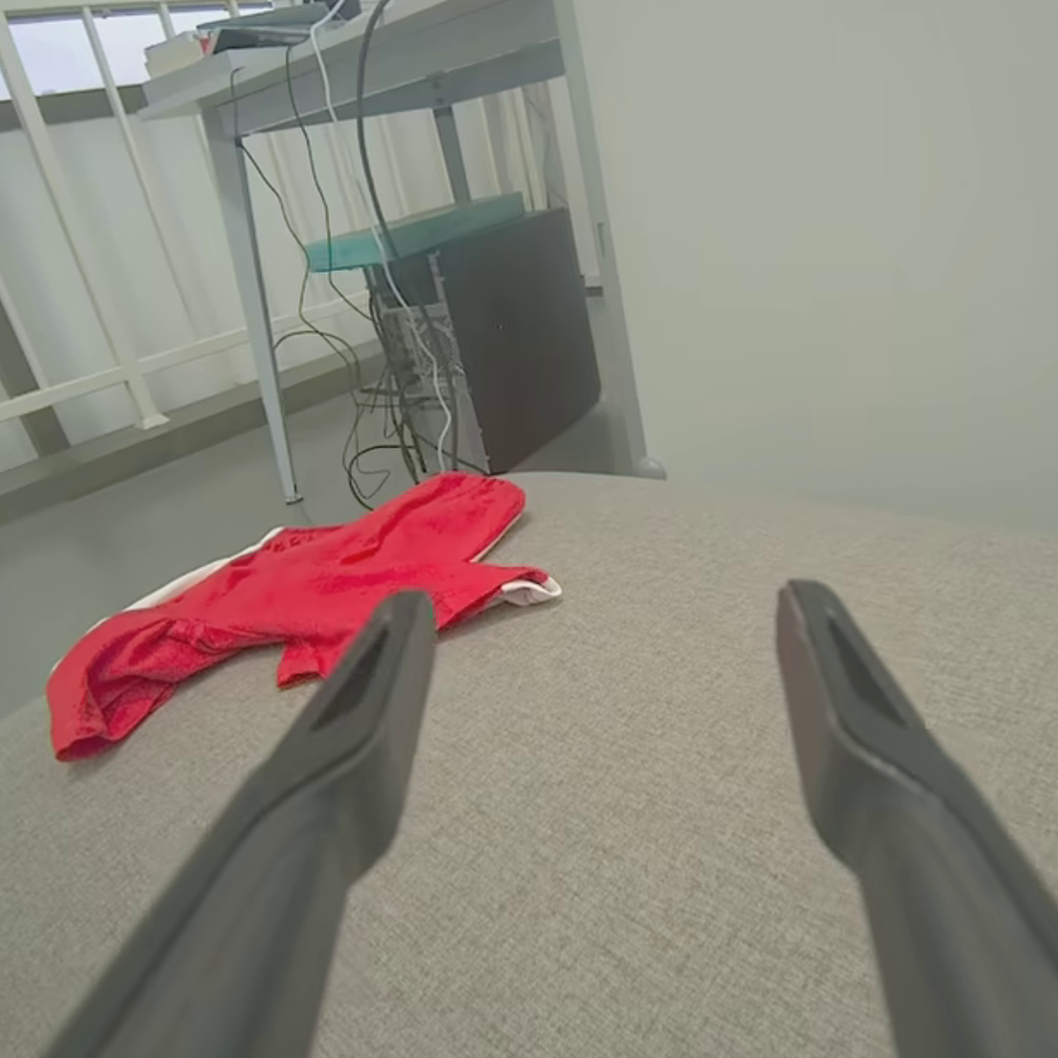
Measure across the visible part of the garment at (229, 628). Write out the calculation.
Actual size ≈ 24.4 cm
Edges: (47, 690), (506, 535)
Size in the image = √((506 − 47)² + (690 − 535)²) = 484 px
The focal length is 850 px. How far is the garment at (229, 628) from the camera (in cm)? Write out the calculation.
Distance = focal length × actual size ÷ size in the image = 850 × 24.4 ÷ 484 = 42.9 cm
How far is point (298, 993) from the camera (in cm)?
6.6
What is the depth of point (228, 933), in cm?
6.2
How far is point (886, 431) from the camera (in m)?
0.760
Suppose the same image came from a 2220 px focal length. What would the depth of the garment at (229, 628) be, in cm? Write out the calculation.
Distance = focal length × actual size ÷ size in the image = 2220 × 24.4 ÷ 484 = 111.9 cm
